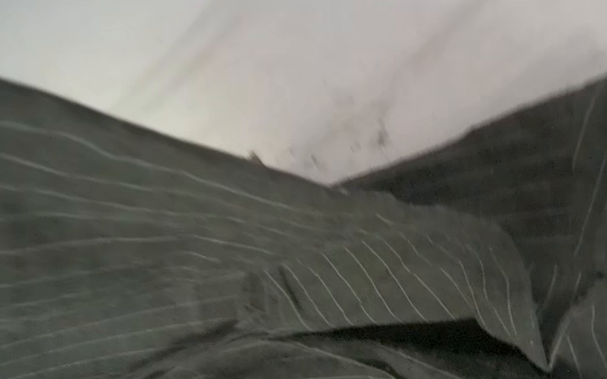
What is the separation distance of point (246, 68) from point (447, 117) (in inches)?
5.52

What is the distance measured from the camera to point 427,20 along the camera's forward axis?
0.819ft

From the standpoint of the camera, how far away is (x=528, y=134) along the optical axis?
197 mm

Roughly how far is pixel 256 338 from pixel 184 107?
0.16m

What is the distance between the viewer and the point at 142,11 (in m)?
0.37

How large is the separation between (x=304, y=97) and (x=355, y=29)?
49mm

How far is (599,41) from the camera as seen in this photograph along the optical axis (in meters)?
0.20

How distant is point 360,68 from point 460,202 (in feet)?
0.33

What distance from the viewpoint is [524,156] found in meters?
0.20

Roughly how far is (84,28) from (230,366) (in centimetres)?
28.1

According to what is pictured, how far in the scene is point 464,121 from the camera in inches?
9.04

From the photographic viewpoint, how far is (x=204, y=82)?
32.6 cm

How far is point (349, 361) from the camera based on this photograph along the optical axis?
220 millimetres

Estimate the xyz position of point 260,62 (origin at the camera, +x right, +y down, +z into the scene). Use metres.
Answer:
(-0.024, -0.075, 0.305)

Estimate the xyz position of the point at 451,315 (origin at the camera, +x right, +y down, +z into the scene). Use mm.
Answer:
(65, 52, 184)

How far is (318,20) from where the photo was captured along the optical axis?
11.29 inches

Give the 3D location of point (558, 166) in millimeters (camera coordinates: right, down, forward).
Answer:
(114, -10, 183)
